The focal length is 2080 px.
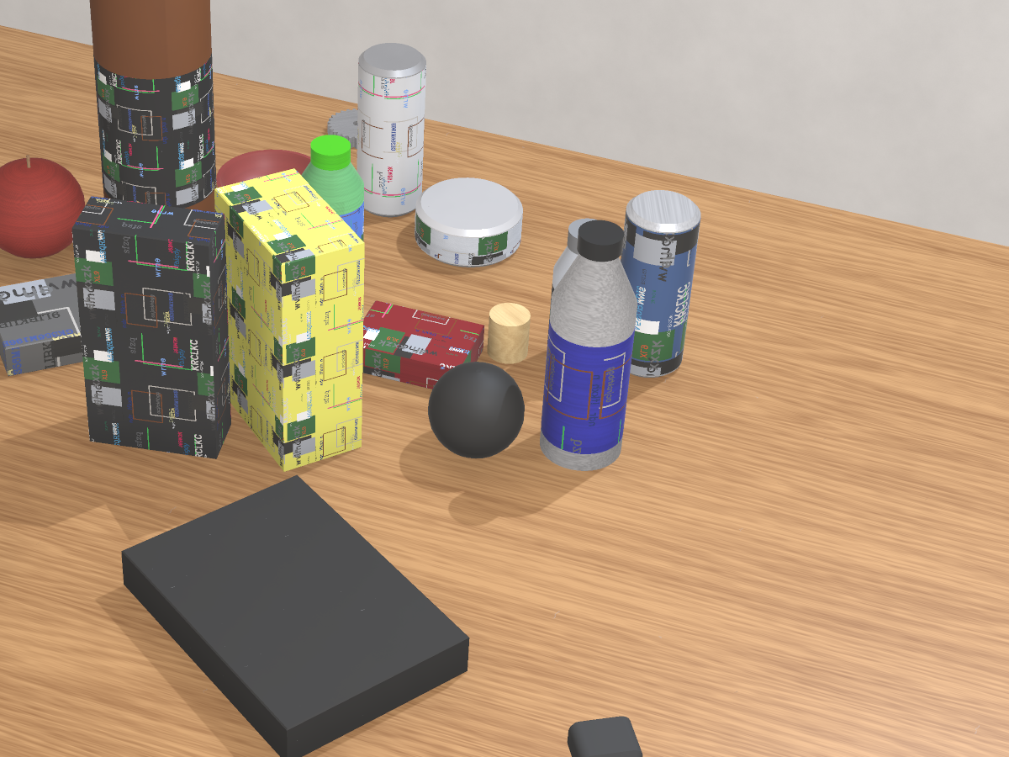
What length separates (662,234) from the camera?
1.450m

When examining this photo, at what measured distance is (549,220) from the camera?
1693 millimetres

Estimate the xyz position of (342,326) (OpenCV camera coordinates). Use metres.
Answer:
(-0.107, -0.034, 1.375)

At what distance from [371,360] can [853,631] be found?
0.405 m

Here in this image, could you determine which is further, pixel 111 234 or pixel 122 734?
pixel 111 234

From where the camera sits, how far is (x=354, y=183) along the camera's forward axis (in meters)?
1.558

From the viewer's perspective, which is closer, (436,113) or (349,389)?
(349,389)

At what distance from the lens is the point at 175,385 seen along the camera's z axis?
139.4 centimetres

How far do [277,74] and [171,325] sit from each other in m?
0.714

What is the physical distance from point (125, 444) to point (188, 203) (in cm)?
25.1

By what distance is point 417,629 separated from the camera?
1.263 m

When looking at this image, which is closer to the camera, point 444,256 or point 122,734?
point 122,734

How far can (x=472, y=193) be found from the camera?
65.15 inches

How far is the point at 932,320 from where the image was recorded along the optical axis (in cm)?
160.9

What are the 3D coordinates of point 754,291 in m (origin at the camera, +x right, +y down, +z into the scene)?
(0.196, -0.068, 1.628)

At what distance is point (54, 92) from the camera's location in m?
1.815

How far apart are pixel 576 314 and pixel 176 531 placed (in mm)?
294
